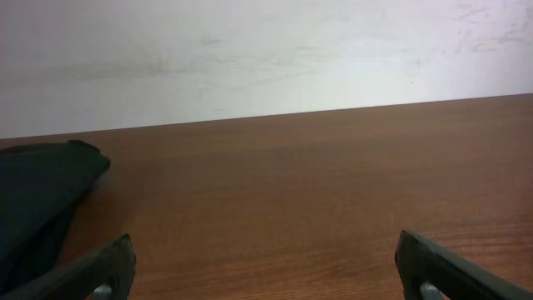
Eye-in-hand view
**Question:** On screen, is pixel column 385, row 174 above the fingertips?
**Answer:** Yes.

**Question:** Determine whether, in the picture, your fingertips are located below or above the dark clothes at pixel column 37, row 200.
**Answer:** Below.

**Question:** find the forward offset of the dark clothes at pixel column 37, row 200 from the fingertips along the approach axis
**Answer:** 14.1 centimeters.

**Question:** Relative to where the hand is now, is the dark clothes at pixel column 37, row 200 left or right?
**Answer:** Left.

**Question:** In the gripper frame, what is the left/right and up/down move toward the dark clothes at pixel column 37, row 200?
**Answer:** Left 22.3 centimeters, then down 8.6 centimeters.

